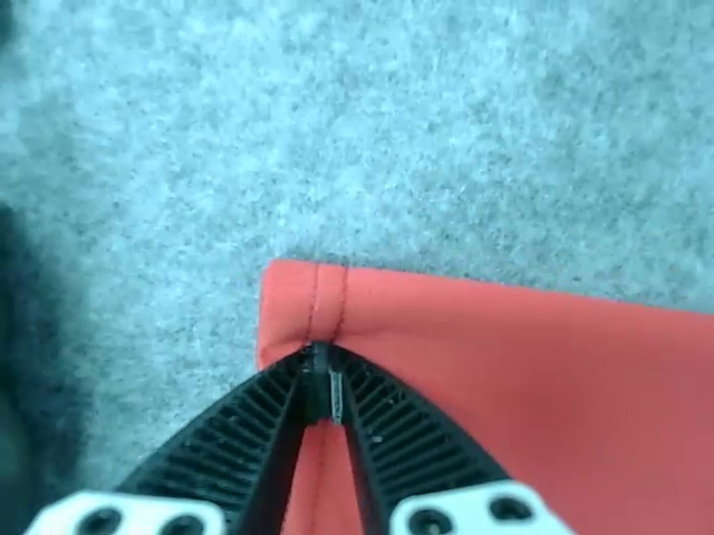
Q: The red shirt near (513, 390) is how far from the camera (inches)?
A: About 4.7 inches
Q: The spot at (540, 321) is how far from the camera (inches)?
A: About 4.5 inches
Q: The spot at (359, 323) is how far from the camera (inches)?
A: About 4.6 inches
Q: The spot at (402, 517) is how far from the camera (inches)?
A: About 2.8 inches
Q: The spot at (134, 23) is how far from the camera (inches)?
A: About 4.4 inches
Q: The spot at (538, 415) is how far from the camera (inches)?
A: About 4.8 inches
